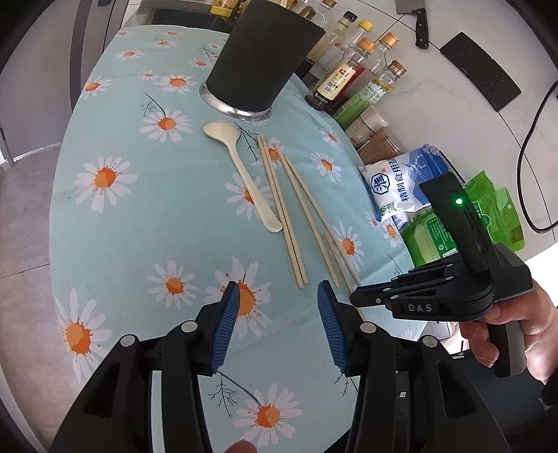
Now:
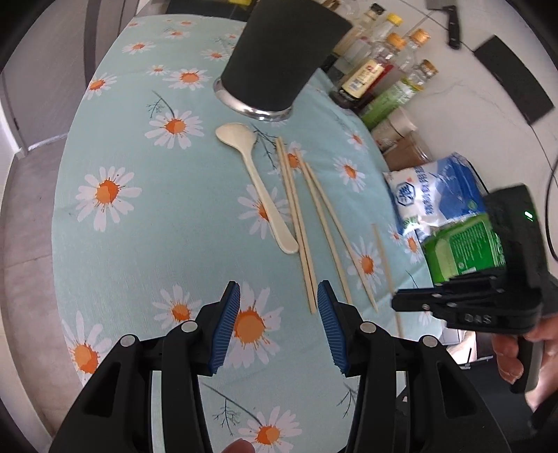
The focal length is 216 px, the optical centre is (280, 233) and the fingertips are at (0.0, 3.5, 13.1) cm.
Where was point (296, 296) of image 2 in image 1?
[284, 271]
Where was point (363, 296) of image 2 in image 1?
[347, 274]
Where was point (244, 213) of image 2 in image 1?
[231, 197]
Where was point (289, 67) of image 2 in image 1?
[269, 71]
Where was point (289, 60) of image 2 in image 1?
[269, 64]
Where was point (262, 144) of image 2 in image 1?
[245, 140]
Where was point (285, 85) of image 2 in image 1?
[265, 87]
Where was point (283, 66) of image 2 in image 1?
[263, 70]
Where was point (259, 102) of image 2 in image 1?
[241, 104]
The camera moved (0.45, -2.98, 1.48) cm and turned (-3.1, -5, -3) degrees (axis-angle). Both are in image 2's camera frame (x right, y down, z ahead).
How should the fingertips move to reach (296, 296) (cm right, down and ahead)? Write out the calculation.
Same point in image 1: (284, 271)
Lens distortion: small
Without the rotation = (284, 271) rotated by (3.1, 5, 3) degrees = (301, 260)
Parallax in y = 260 - 296 = -36 px
Pixels from centre = 260 - 233 = 27 px
Depth = (focal length · move down - pixels from centre · move ahead) / parallax = (216 · (-2.98) - 27 · 1.48) / (-36) = (-643.68 - 39.96) / (-36) = -683.64 / (-36) = 19.0 cm
Right of the camera ≈ 1.5 cm
Down from the camera ≈ 5.7 cm
Offset = (right, down, depth) - fingertips = (1.5, 5.7, 19.0) - (0.0, 3.5, 13.1) = (1.5, 2.2, 5.9) cm
Between the fingers? no
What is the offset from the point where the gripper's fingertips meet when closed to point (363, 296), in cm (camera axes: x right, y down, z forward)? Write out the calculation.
Same point in image 1: (347, 274)
Lens distortion: too large to triangulate
Depth ≈ 21.8 cm
Right of the camera ≈ 9.1 cm
Down from the camera ≈ 7.0 cm
Offset = (right, down, depth) - fingertips = (9.1, 7.0, 21.8) - (0.0, 3.5, 13.1) = (9.1, 3.5, 8.7) cm
Between the fingers? no
